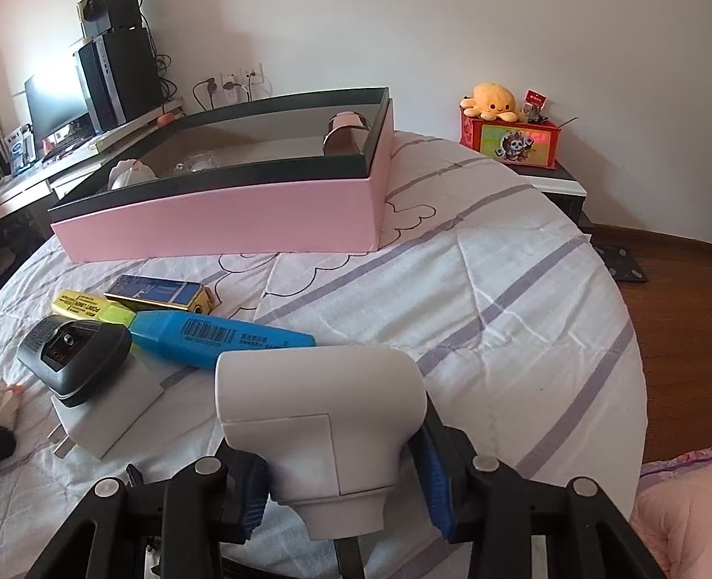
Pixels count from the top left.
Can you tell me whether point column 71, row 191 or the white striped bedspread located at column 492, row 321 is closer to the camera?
the white striped bedspread located at column 492, row 321

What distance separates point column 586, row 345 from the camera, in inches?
approx. 5.2 inches

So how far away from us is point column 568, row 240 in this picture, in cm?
approx. 19.4 centimetres

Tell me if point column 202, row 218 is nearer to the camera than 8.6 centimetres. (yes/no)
no

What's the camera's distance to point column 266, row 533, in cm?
approx. 8.9 centimetres

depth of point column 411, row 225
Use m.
approx. 0.218 metres

